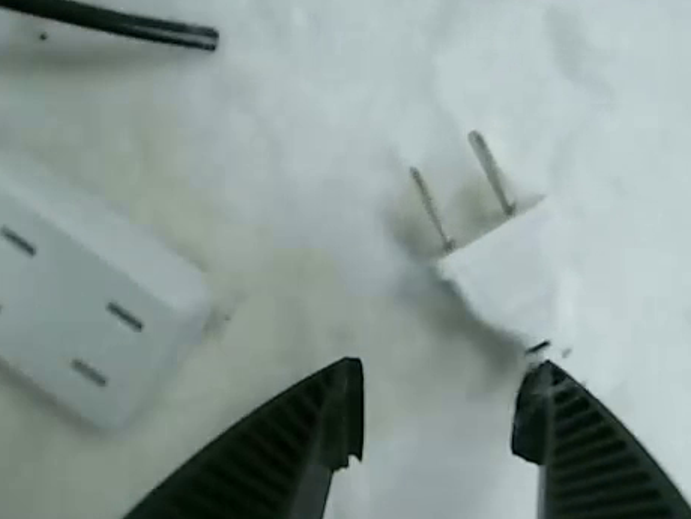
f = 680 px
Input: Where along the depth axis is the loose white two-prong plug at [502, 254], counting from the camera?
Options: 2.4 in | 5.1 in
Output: 5.1 in
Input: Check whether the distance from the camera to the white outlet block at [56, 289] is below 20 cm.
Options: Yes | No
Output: Yes
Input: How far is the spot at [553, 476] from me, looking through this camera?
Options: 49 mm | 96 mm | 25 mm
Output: 96 mm
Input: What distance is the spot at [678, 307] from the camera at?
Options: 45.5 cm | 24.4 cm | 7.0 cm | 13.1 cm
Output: 13.1 cm
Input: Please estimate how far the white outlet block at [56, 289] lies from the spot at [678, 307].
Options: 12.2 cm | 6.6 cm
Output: 12.2 cm
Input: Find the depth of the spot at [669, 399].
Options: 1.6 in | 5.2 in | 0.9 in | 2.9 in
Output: 5.2 in
